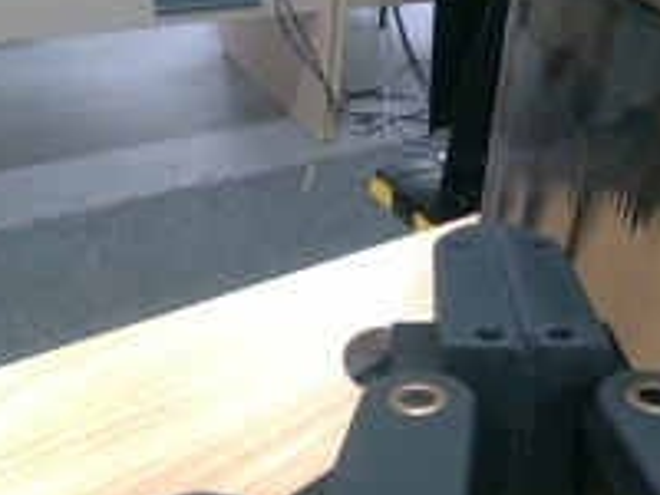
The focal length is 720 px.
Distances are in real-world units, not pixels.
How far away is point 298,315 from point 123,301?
918 millimetres

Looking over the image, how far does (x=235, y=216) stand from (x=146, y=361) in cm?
111.6

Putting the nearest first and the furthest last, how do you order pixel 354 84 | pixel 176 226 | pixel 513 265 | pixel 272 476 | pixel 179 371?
pixel 513 265 < pixel 272 476 < pixel 179 371 < pixel 176 226 < pixel 354 84

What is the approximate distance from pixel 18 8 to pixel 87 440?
3.682 ft

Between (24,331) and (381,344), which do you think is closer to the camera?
(381,344)

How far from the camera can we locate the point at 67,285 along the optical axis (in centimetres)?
127.4

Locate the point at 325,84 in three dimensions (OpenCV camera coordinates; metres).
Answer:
(-0.006, -0.363, 1.606)

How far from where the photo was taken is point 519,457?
0.079m

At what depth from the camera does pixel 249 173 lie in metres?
1.600

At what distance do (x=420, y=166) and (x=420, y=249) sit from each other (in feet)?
3.917

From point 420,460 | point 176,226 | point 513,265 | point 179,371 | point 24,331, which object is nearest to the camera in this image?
point 420,460

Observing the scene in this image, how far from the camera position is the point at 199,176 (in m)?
1.577

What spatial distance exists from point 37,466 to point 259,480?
3.60 inches

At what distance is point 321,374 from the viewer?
36.3 centimetres

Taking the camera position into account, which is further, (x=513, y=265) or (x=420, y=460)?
(x=513, y=265)

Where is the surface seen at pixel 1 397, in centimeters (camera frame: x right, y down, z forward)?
(-14.7, 6.8, 34.3)

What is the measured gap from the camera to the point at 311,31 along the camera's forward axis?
5.120ft

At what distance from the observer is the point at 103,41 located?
2.042 m

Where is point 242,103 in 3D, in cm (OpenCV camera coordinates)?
(-21.4, -36.2, 184.4)

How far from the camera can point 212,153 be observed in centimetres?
165.4

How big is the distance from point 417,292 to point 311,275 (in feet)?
0.205

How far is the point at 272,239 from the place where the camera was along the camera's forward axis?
1.420 meters

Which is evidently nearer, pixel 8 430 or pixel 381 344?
pixel 8 430
